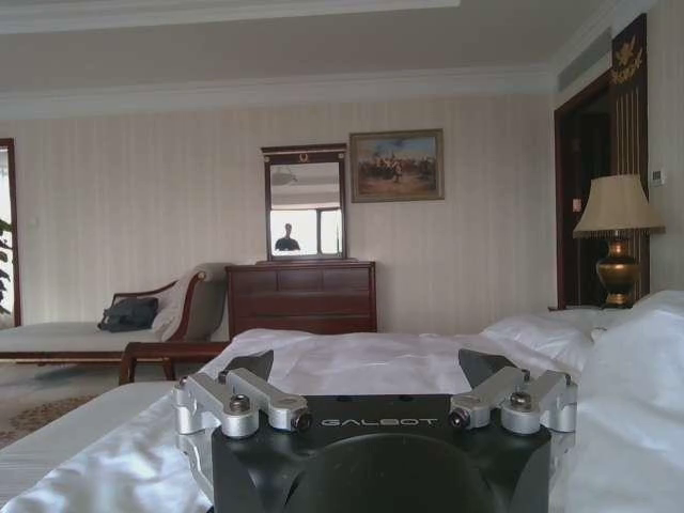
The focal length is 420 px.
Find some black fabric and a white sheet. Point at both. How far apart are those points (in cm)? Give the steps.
Black fabric: pixel (134, 314), depth ≈ 322.8 cm
White sheet: pixel (48, 336), depth ≈ 312.3 cm
Difference across the image ≈ 61.1 cm
Depth difference = 322.8 - 312.3 = 10.5 cm
Distance = √(difference across the image² + depth difference²) = √(61.1² + 10.5²) = 62.0 cm
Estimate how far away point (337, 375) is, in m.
1.089
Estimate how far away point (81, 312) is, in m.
3.809
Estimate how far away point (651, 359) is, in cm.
38.5
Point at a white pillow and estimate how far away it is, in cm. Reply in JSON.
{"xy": [559, 341], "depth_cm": 126.9}
